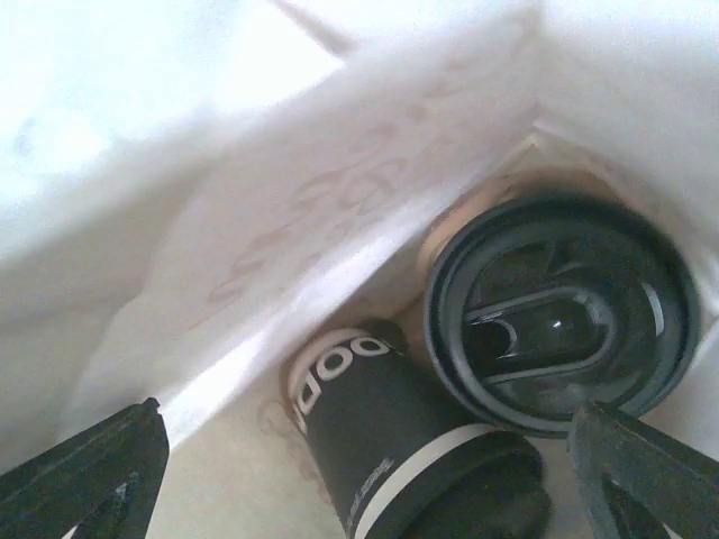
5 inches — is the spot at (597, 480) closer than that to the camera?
yep

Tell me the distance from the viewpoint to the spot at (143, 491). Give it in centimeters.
8.6 centimeters

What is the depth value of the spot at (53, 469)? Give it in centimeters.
6.4 centimeters

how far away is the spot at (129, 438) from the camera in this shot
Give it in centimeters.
8.1 centimeters

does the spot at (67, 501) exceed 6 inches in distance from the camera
nope

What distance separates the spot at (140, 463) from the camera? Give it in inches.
3.4 inches

